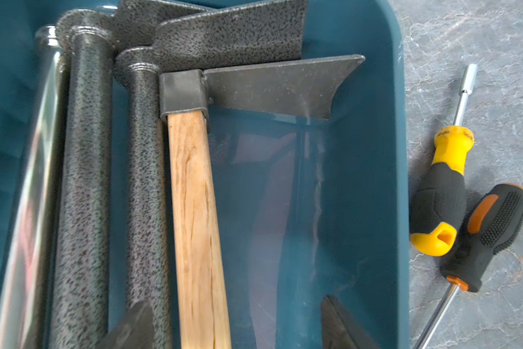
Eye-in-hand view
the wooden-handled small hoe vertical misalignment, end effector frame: up 0.9 cm
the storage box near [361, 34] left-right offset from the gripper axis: right 8.7 cm
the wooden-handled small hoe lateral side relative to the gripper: left
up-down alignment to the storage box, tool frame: up 9.2 cm
